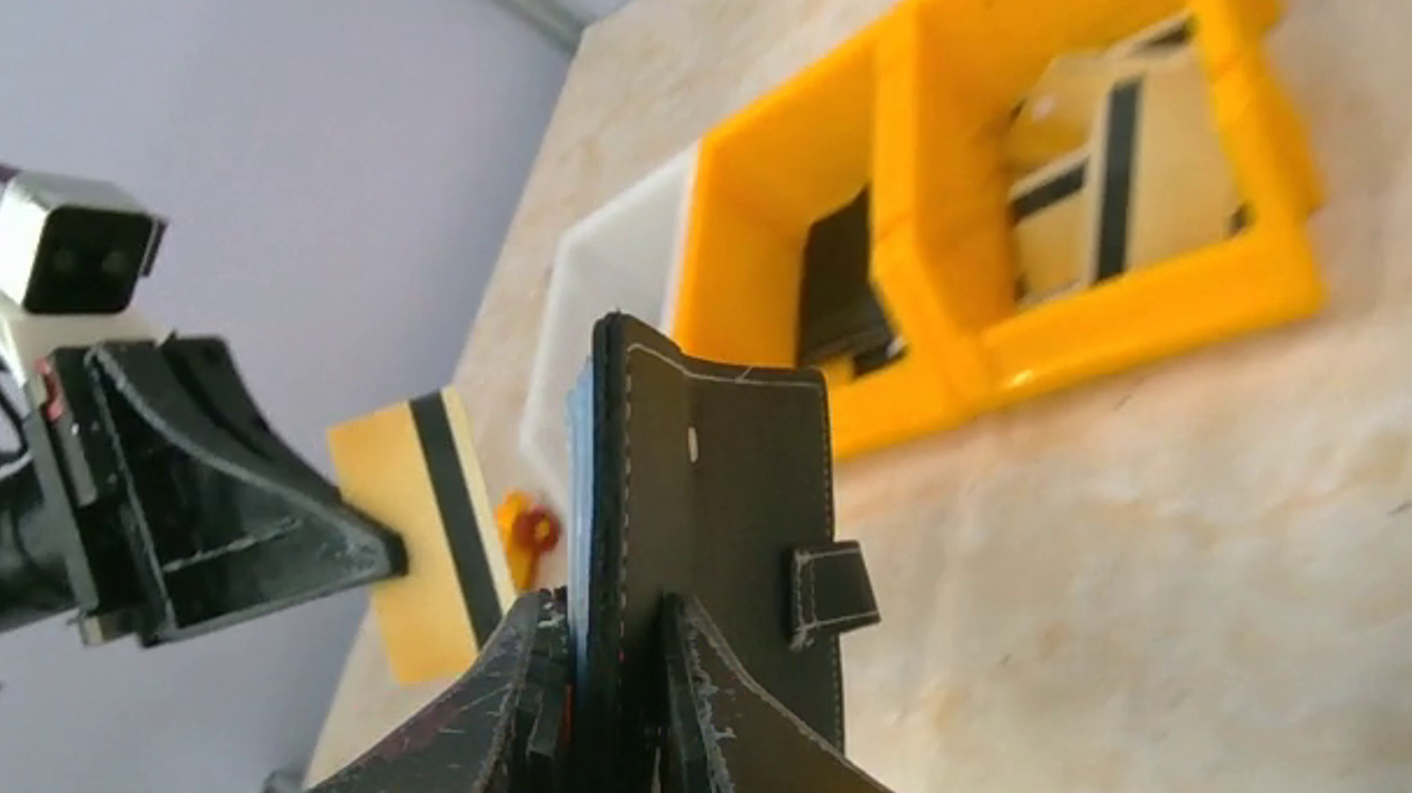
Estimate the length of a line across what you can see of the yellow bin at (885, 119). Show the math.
Actual size ≈ 24.6 cm
Edges: (683, 266), (1276, 80)
Apparent size = sqrt((1276 - 683)^2 + (266 - 80)^2) = 621 px
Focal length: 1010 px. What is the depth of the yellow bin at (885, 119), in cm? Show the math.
Depth = focal length * actual size / apparent size = 1010 * 24.6 / 621 = 40.0 cm
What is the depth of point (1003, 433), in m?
0.400
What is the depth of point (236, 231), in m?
0.801
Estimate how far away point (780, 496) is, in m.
0.180
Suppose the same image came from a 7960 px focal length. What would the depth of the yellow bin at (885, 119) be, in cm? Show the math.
Depth = focal length * actual size / apparent size = 7960 * 24.6 / 621 = 315.3 cm
